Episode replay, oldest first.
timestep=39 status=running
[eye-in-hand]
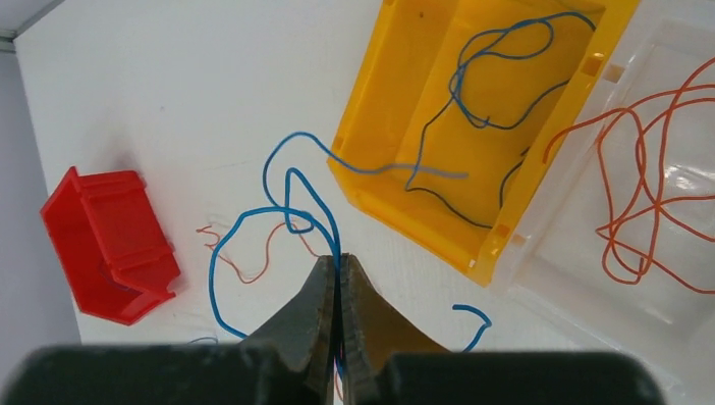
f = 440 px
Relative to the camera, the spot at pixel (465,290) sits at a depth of 13.1 inches.
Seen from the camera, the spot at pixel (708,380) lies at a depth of 8.7 inches.
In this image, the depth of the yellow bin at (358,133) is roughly 11.0 inches.
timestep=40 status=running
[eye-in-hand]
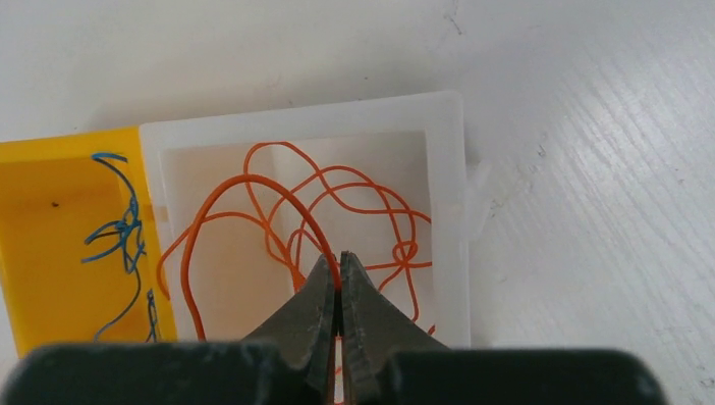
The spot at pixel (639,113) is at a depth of 6.8 inches.
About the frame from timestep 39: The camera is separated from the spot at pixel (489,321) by 12.8 inches.
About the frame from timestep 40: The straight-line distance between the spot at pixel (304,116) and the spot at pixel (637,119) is 5.1 inches.
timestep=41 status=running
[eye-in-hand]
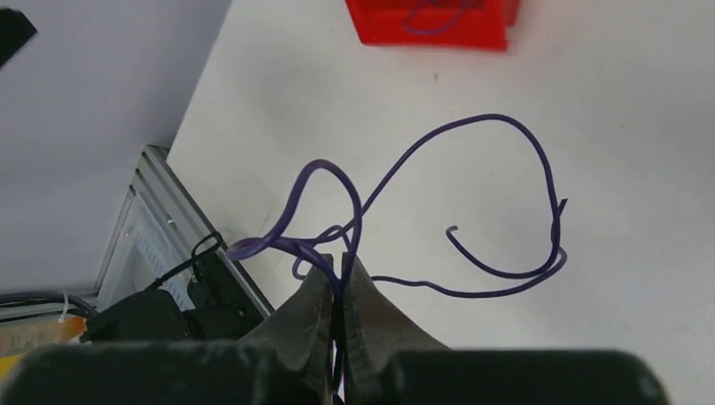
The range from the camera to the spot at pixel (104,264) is 27.3 inches.
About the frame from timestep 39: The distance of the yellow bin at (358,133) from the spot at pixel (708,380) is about 8.9 inches.
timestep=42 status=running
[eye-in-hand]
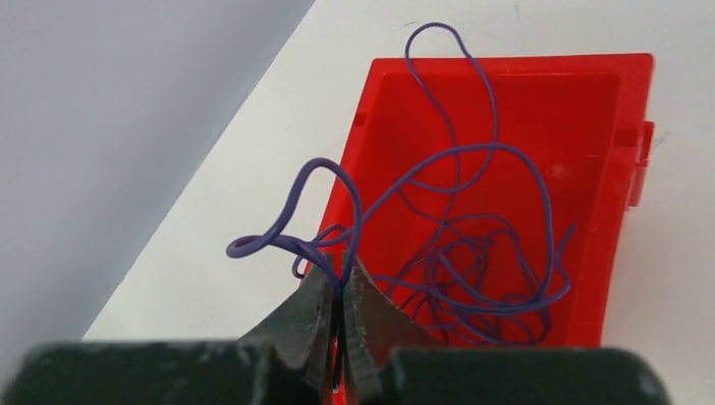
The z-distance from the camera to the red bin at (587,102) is 7.1 inches.
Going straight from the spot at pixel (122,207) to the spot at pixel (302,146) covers 8.2 inches.
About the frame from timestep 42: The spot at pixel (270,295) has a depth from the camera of 12.0 inches.
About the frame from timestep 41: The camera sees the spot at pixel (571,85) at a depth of 11.4 inches.
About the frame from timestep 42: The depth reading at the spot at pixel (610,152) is 6.3 inches.
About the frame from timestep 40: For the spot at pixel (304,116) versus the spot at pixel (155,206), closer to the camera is the spot at pixel (304,116).
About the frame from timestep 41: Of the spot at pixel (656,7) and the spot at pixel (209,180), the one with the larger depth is the spot at pixel (209,180).
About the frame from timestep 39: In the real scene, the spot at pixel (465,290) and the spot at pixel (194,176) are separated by 12.5 inches, point to point.
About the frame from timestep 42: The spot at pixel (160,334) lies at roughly 13.5 inches from the camera.
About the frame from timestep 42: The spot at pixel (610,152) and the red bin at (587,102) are 1.3 inches apart.
